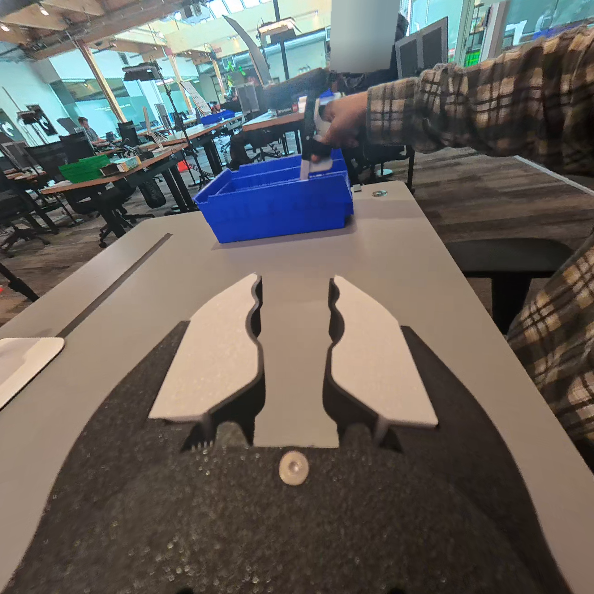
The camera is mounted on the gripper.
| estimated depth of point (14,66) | 478.8 centimeters |
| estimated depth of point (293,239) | 48.7 centimeters |
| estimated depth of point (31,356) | 35.9 centimeters |
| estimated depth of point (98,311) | 42.3 centimeters |
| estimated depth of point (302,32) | 485.3 centimeters |
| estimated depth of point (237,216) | 48.1 centimeters |
